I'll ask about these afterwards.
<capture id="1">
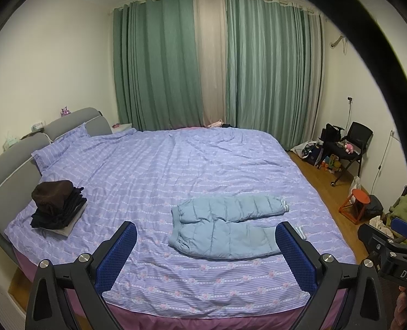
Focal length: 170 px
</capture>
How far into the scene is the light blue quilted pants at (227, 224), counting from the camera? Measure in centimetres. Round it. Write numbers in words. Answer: fifty-nine centimetres
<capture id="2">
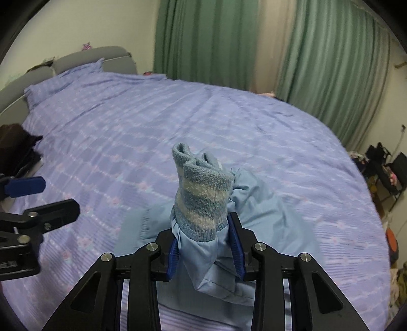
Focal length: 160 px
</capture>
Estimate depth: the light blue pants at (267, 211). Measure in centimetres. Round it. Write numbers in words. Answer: fifteen centimetres
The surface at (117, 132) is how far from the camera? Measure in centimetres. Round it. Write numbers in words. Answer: forty-two centimetres
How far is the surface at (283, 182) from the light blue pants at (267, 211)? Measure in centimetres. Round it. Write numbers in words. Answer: twenty-three centimetres
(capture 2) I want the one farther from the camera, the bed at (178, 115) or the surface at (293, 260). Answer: the bed at (178, 115)
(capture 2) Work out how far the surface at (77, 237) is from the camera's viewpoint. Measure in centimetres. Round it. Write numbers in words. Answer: nineteen centimetres
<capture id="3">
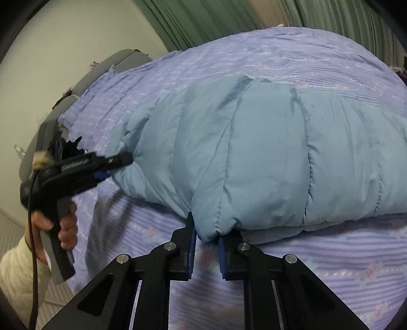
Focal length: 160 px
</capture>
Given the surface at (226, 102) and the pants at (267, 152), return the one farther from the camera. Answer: the surface at (226, 102)
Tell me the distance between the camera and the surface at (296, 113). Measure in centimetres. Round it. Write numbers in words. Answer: nine centimetres
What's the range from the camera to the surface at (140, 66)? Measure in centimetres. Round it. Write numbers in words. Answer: one hundred centimetres
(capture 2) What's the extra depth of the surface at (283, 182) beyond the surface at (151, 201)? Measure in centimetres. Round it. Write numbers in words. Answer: eight centimetres
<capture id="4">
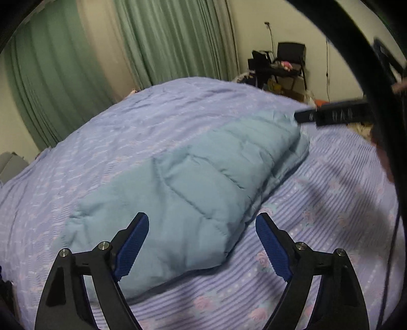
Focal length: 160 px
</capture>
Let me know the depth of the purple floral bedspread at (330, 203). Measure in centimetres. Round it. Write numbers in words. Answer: eighteen centimetres
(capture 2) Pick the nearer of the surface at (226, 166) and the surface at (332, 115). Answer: the surface at (226, 166)
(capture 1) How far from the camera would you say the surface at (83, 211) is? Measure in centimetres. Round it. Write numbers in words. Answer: sixty-nine centimetres
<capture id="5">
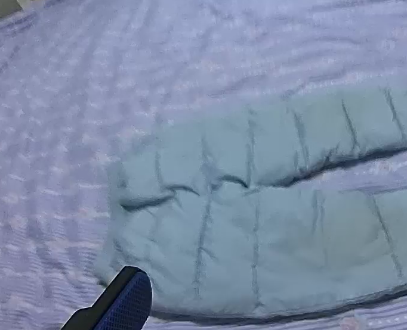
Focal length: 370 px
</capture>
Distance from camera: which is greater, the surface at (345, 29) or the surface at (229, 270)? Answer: the surface at (345, 29)
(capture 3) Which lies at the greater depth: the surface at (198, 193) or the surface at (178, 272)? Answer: the surface at (198, 193)
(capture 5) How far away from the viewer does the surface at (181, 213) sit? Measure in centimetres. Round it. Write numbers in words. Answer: forty-four centimetres
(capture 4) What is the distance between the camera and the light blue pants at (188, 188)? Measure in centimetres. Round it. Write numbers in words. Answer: nineteen centimetres
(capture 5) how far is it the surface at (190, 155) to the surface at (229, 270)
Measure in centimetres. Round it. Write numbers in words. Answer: eighteen centimetres
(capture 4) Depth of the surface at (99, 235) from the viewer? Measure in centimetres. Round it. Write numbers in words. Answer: fifteen centimetres
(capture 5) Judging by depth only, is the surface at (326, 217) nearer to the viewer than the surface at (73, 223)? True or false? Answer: true
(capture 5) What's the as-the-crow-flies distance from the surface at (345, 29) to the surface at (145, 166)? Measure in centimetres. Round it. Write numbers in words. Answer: forty-seven centimetres
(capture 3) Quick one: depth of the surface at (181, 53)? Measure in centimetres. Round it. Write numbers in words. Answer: ninety-eight centimetres
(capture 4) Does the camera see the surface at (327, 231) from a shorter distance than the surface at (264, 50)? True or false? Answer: true
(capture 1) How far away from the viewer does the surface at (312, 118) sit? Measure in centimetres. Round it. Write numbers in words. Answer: two hundred twenty-nine centimetres
